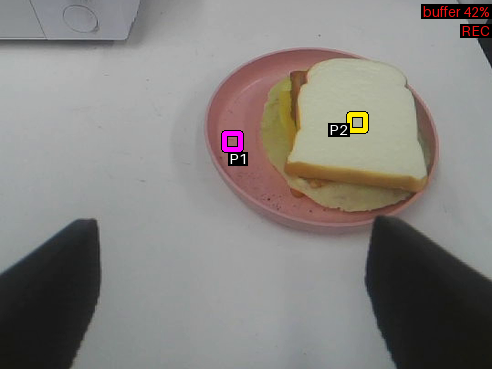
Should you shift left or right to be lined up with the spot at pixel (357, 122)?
Right

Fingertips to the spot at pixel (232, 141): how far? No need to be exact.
Approx. 32 cm

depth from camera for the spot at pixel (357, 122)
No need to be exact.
Approx. 39 cm

